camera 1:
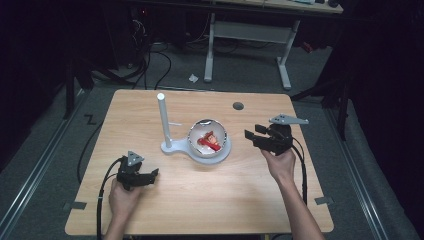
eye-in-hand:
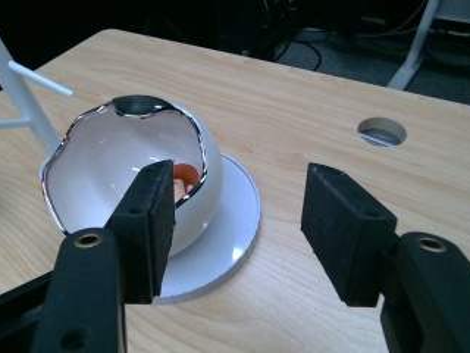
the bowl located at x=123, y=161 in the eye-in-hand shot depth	28.6 cm.
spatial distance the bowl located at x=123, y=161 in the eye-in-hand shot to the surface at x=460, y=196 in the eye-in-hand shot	30.7 cm.
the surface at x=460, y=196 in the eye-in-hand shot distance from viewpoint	30.1 cm.
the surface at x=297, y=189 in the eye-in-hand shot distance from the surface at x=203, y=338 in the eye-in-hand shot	16.1 cm.
